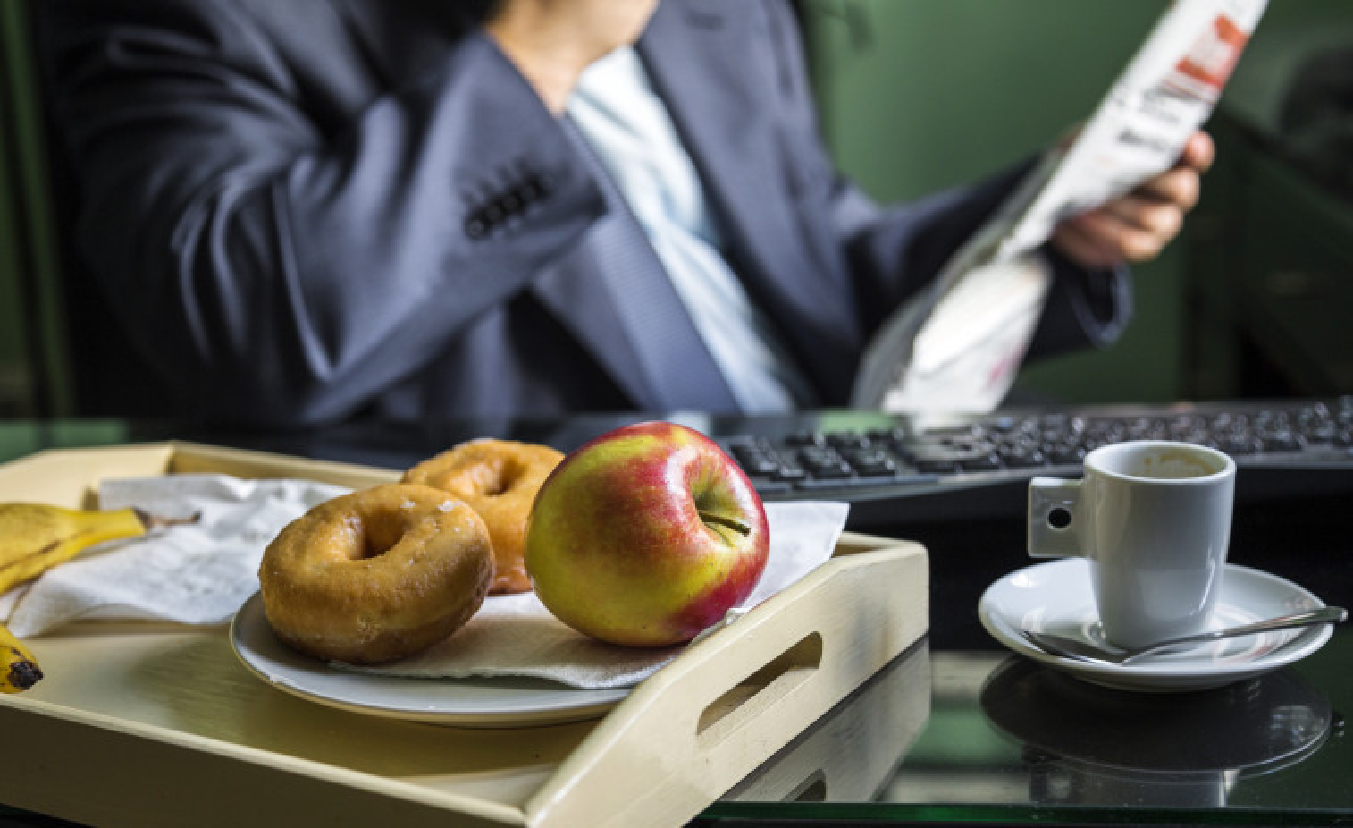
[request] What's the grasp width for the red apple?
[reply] Roughly 8.1 centimeters.
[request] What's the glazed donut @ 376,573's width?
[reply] Close to 7.8 centimeters.
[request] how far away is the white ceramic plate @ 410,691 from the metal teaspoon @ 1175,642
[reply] Roughly 26.0 centimeters in a straight line.
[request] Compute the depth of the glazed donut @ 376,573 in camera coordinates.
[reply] Somewhere near 68.7 centimeters.
